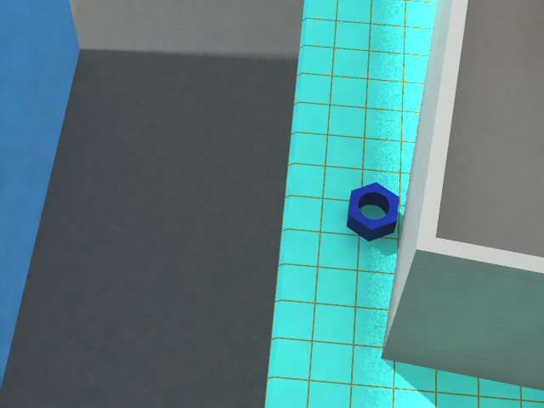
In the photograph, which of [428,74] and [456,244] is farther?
[428,74]

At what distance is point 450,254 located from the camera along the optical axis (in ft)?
0.82

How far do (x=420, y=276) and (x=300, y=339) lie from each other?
67 mm

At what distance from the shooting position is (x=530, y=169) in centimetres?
34.9

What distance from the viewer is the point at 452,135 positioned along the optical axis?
35.5 centimetres

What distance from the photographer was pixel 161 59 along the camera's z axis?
1397 mm

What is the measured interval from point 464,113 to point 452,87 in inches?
3.38

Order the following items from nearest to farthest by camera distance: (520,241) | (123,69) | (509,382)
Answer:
(509,382) < (520,241) < (123,69)

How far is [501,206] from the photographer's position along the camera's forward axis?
34.2cm

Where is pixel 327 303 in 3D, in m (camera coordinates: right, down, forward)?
(0.018, 0.032, 0.325)

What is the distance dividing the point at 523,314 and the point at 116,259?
1.01 m

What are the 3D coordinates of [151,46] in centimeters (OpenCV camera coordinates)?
(-16.8, -22.0, 140.8)

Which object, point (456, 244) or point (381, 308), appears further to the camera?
point (381, 308)

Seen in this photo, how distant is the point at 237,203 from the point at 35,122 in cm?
27.0

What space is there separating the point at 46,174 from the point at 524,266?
3.564 ft

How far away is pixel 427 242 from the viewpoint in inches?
9.94

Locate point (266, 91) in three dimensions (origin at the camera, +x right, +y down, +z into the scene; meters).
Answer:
(-0.008, -0.153, 1.374)

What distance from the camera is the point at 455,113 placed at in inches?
14.18

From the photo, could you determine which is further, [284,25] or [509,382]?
[284,25]

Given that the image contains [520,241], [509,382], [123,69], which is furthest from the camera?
[123,69]

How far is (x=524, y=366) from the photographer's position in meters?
0.30

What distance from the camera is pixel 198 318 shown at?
1206 millimetres

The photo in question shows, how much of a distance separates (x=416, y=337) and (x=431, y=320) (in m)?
0.01
